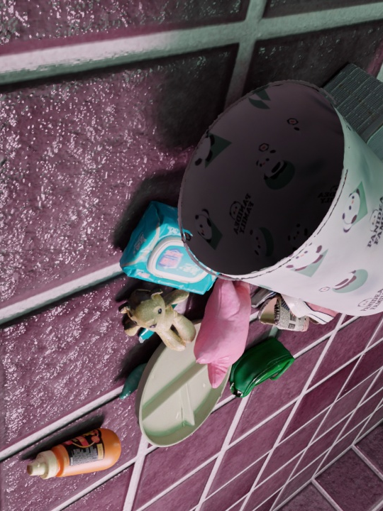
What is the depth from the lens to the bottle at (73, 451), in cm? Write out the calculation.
Edges: (28, 474), (119, 440)
True size across the line of sight ≈ 15.4 cm
Apparent size = sqrt((119 - 28)^2 + (474 - 440)^2) = 97 px
Focal length ≈ 650 px
Distance = focal length * true size / apparent size = 650 * 15.4 / 97 = 103.2 cm
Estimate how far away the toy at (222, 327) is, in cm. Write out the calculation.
Edges: (243, 281), (211, 387)
True size across the line of sight ≈ 17.4 cm
Apparent size = sqrt((243 - 211)^2 + (387 - 281)^2) = 111 px
Distance = focal length * true size / apparent size = 650 * 17.4 / 111 = 101.9 cm
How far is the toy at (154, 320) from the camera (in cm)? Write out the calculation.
Edges: (122, 323), (193, 324)
True size across the line of sight ≈ 10.2 cm
Apparent size = sqrt((193 - 122)^2 + (324 - 323)^2) = 71 px
Distance = focal length * true size / apparent size = 650 * 10.2 / 71 = 93.4 cm
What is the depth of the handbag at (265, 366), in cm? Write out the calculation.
Edges: (230, 389), (290, 353)
True size across the line of sight ≈ 15.1 cm
Apparent size = sqrt((290 - 230)^2 + (389 - 353)^2) = 70 px
Distance = focal length * true size / apparent size = 650 * 15.1 / 70 = 140.2 cm
